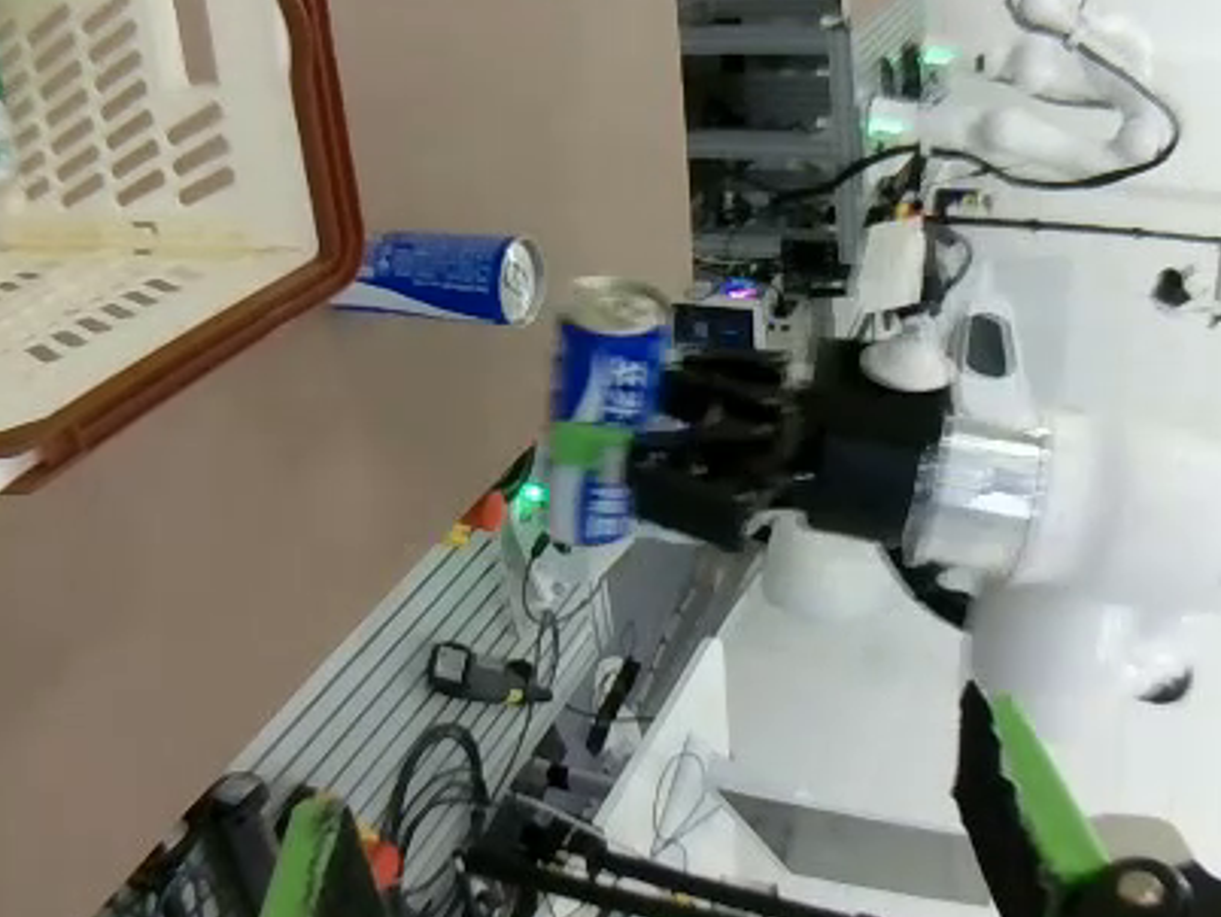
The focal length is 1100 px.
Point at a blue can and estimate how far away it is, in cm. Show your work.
Location: (438, 277)
Edge pixels: (436, 316), (442, 234)
Size in the image = √((442 − 436)² + (316 − 234)²) = 82 px
Physical size ≈ 4.8 cm
Depth = focal length × physical size ÷ size in the image = 1100 × 4.8 ÷ 82 = 64.4 cm
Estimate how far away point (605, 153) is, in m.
0.98
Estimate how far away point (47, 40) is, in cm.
37.0
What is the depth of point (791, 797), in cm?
127.2
